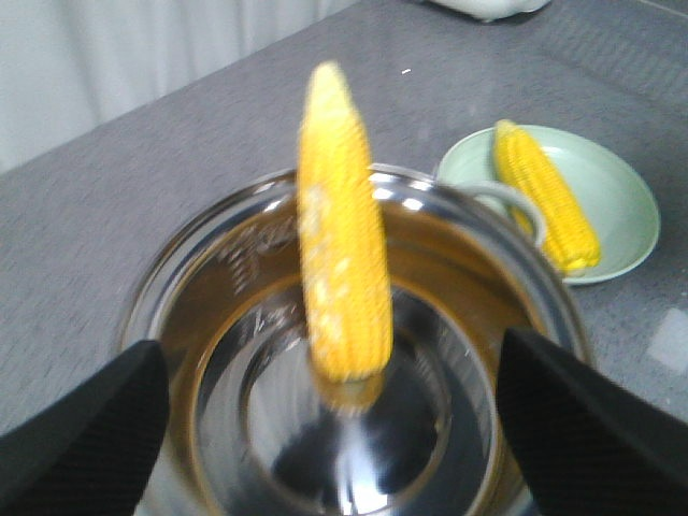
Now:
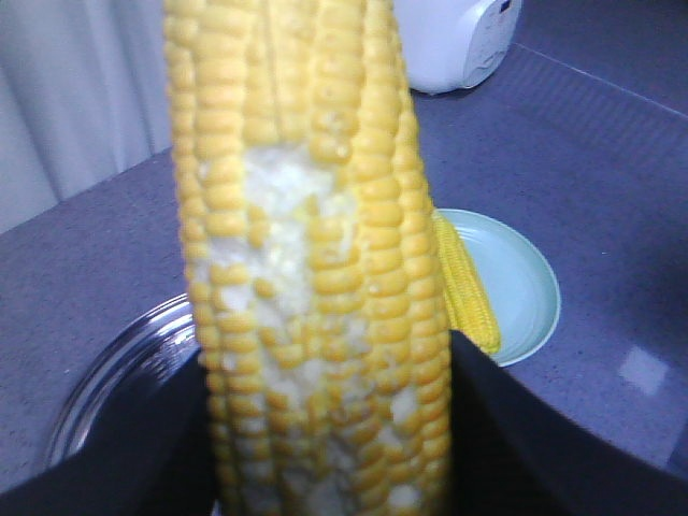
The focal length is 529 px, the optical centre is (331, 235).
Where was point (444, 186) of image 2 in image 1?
[512, 108]
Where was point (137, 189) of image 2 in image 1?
[180, 114]
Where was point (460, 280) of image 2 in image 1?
[550, 189]
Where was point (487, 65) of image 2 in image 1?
out of view
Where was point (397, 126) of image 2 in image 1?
moved
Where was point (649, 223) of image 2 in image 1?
out of view
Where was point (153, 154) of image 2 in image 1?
[195, 80]
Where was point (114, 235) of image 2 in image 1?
[159, 157]
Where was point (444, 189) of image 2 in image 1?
[513, 110]
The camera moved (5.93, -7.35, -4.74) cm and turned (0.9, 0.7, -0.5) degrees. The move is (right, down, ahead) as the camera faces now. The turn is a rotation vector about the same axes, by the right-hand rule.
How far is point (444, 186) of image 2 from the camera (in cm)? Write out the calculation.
In image 1: (512, 108)
Lens distortion: small
Corrected for the turn = (512, 108) rotated by (-0.9, -0.7, 0.5) degrees = (505, 119)
Disparity in y = 119 - 186 = -67 px
Pixels from centre = 119 - 235 = -116 px
Depth = (focal length · move down - pixels from centre · move ahead) / disparity = (529 · (-7.35) - (-116) · (-4.74)) / (-67) = (-3888.15 - 549.84) / (-67) = -4437.99 / (-67) = 66.2 cm
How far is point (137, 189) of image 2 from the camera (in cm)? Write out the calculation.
In image 1: (180, 114)
Lens distortion: small
Corrected for the turn = (180, 114) rotated by (-0.9, -0.7, 0.5) degrees = (175, 121)
Disparity in y = 121 - 189 = -68 px
Pixels from centre = 121 - 235 = -114 px
Depth = (focal length · move down - pixels from centre · move ahead) / disparity = (529 · (-7.35) - (-114) · (-4.74)) / (-68) = (-3888.15 - 540.36) / (-68) = -4428.51 / (-68) = 65.1 cm
